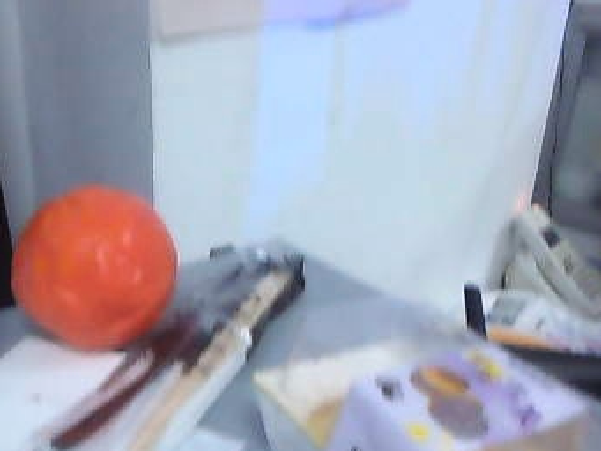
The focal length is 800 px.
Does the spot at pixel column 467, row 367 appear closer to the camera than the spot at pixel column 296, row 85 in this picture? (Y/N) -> Y
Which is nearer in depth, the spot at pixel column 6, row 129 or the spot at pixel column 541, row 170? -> the spot at pixel column 6, row 129
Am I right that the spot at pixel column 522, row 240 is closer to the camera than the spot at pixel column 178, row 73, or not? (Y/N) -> N
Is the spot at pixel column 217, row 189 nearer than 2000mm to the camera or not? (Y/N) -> Y
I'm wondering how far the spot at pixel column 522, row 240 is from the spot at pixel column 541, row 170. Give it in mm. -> roughly 156mm
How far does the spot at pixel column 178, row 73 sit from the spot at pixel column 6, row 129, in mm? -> roughly 216mm
